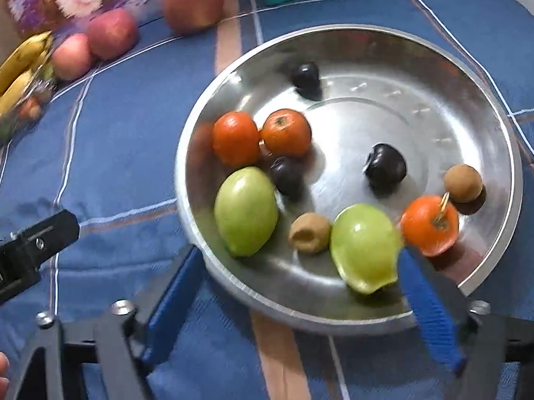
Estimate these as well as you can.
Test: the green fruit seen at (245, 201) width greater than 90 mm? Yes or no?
No

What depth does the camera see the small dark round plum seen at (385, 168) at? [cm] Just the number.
18.1

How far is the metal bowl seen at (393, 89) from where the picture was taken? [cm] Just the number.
23.4

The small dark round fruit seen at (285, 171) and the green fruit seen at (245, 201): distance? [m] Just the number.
0.034

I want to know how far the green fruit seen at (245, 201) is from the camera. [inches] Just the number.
6.6

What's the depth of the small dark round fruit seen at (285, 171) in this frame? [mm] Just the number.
186

